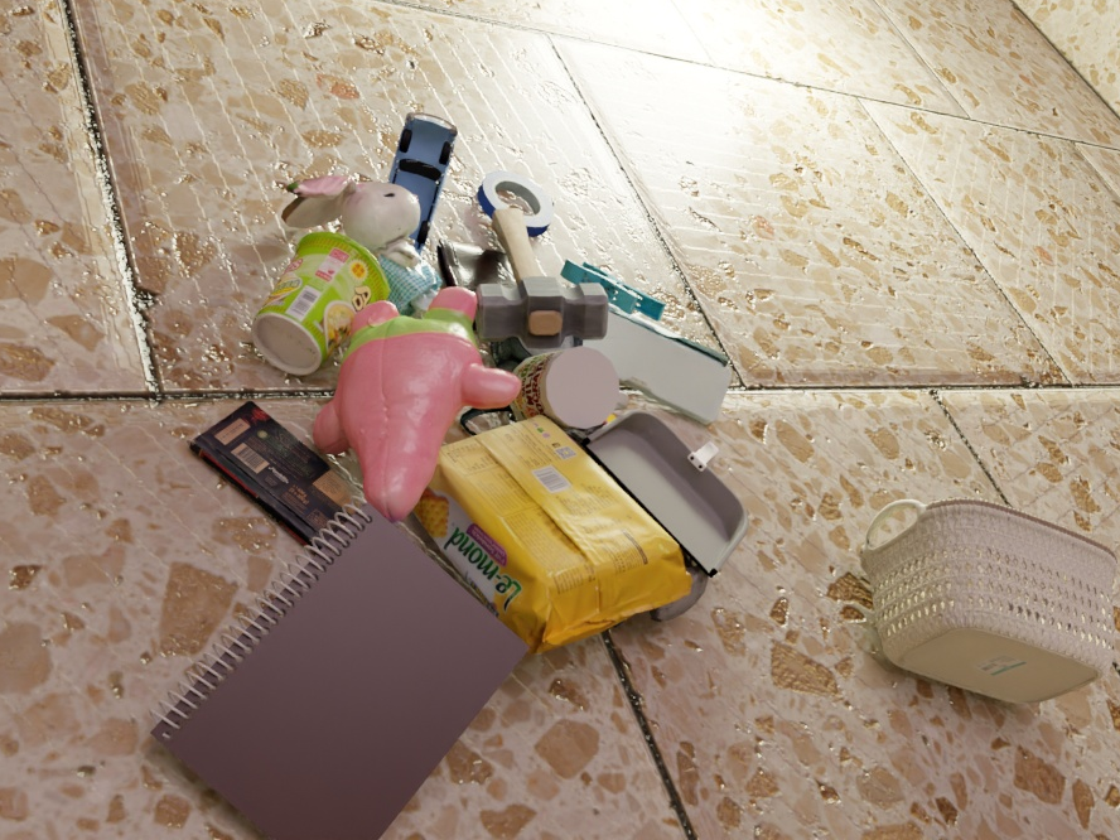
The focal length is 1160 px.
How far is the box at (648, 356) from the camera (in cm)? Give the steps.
Opposite edges: (584, 342), (720, 412)
Real size across the line of sight ≈ 16.9 cm
Size in pixels = √((720 − 584)² + (412 − 342)²) = 153 px
Depth = focal length × real size / size in pixels = 1160 × 16.9 / 153 = 128.1 cm
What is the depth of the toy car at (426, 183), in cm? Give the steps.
Opposite edges: (452, 124), (416, 247)
Real size across the line of sight ≈ 13.3 cm
Size in pixels = √((452 − 416)² + (247 − 124)²) = 128 px
Depth = focal length × real size / size in pixels = 1160 × 13.3 / 128 = 120.5 cm
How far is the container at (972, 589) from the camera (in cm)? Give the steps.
Opposite edges: (861, 568), (1117, 568)
Real size across the line of sight ≈ 25.5 cm
Size in pixels = 1117 − 861 = 256 px
Depth = focal length × real size / size in pixels = 1160 × 25.5 / 256 = 115.5 cm
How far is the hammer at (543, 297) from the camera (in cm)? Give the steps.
Opposite edges: (518, 208), (518, 340)
Real size across the line of sight ≈ 13.3 cm
Size in pixels = 340 − 208 = 132 px
Depth = focal length × real size / size in pixels = 1160 × 13.3 / 132 = 116.9 cm
